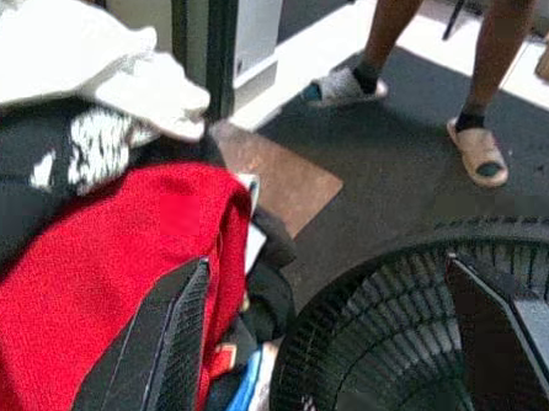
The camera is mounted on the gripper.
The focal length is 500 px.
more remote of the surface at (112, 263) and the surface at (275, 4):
surface at (275, 4)
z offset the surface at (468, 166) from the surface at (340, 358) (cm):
80.8
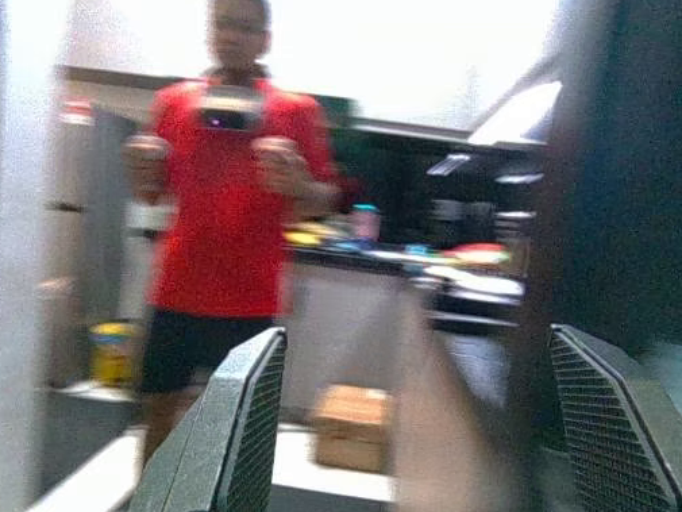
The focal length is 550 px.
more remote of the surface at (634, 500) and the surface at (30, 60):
surface at (30, 60)
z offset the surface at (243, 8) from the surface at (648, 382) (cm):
111.4
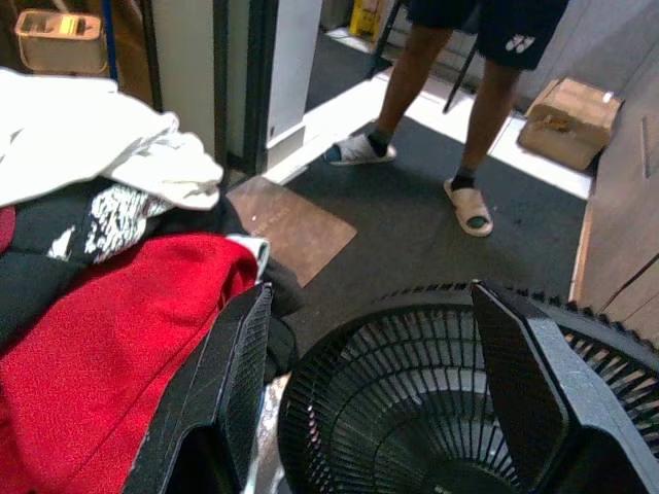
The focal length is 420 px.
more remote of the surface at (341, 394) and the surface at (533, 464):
surface at (341, 394)
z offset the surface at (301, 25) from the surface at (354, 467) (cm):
66.1
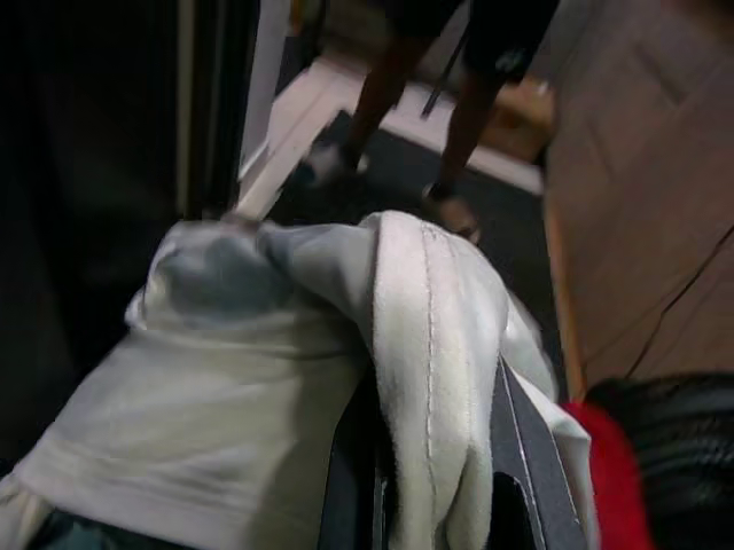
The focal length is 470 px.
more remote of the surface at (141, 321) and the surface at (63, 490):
surface at (141, 321)
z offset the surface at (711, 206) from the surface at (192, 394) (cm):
73.6
